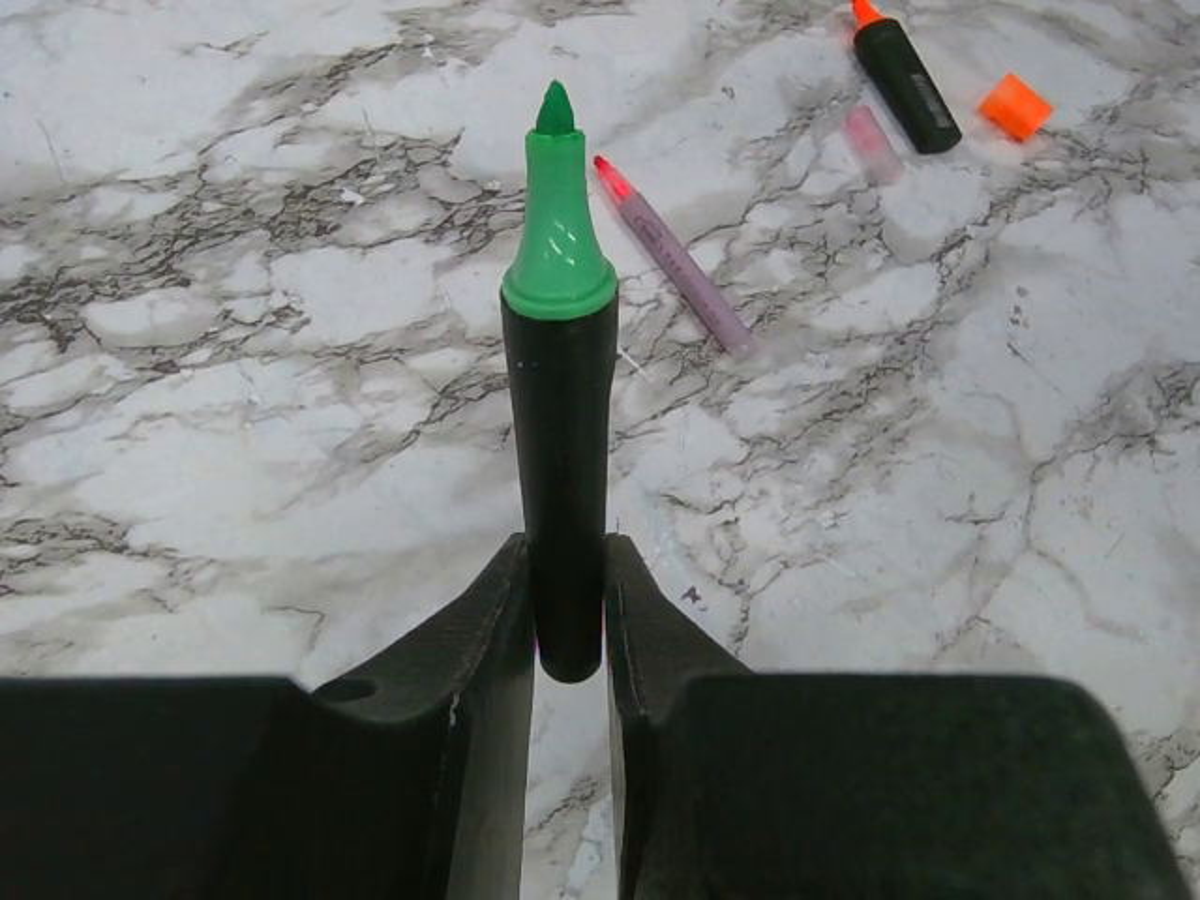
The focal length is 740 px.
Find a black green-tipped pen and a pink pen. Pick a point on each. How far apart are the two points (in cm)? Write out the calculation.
Black green-tipped pen: at (559, 282), depth ~ 9.7 cm
Pink pen: at (698, 289), depth ~ 28.8 cm
Offset across the image ~ 6.0 cm
Depth offset = 28.8 - 9.7 = 19.1 cm
Distance = sqrt(offset across the image**2 + depth offset**2) = sqrt(6.0**2 + 19.1**2) = 20.0 cm
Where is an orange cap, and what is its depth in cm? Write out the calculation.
Position in the image: (1015, 104)
Edges: (994, 90), (1038, 129)
Apparent size = sqrt((1038 - 994)**2 + (129 - 90)**2) = 59 px
True size ~ 3.0 cm
Depth = focal length * true size / apparent size = 740 * 3.0 / 59 = 37.6 cm
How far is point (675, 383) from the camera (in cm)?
27.9
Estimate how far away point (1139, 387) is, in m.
0.334
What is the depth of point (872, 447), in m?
0.288
